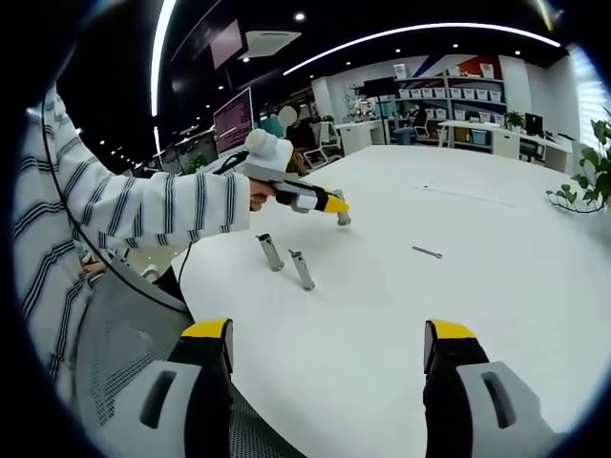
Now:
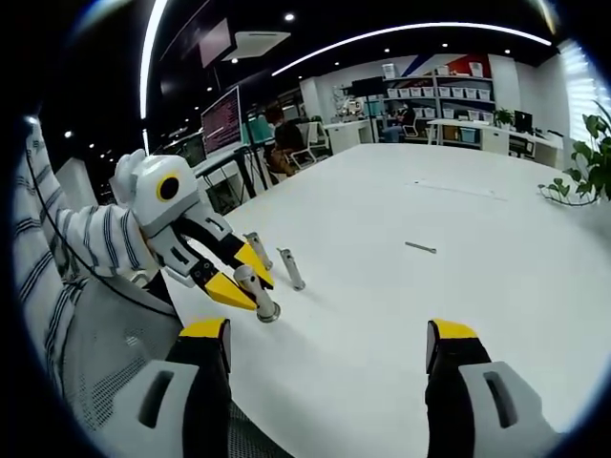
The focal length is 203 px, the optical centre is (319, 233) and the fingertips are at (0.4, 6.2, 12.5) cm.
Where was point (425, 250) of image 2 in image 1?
[431, 255]
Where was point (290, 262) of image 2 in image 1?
[301, 264]
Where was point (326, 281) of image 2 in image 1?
[334, 282]
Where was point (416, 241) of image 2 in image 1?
[423, 245]
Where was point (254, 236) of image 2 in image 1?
[266, 237]
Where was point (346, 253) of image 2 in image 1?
[354, 256]
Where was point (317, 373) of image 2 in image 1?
[320, 371]
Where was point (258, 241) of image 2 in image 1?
[270, 243]
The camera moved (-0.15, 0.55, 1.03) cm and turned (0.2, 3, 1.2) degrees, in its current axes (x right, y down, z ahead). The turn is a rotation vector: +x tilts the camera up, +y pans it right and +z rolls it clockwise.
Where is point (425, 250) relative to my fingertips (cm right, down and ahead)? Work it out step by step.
Match in image 1: (431, 255)
Lens distortion: too large to triangulate
Depth by eye ≈ 27.8 cm
Right of the camera ≈ 16.1 cm
Down from the camera ≈ 2.6 cm
From the fingertips = (right, down, depth) − fingertips = (16.1, 2.6, 27.8) − (0.4, 6.2, 12.5) = (15.7, -3.6, 15.3) cm
Would the fingertips close on that exact spot? no
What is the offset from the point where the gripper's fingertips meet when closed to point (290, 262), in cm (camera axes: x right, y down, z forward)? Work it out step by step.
Match in image 1: (301, 264)
Lens distortion: small
Without the rotation = (301, 264) rotated by (-0.2, -3, -1.2) degrees = (291, 265)
Parallax in y = 265 − 262 = 3 px, too small to triangulate
Depth by eye ≈ 24.8 cm
Right of the camera = (x − centre x) × depth / focal length = (290 − 319) × 24.8 / 203 = -3.5 cm
Down from the camera = (y − centre y) × depth / focal length = (262 − 233) × 24.8 / 203 = 3.5 cm
From the fingertips = (right, down, depth) − fingertips = (-3.5, 3.5, 24.8) − (0.4, 6.2, 12.5) = (-3.9, -2.7, 12.3) cm
Would the fingertips close on that exact spot? no
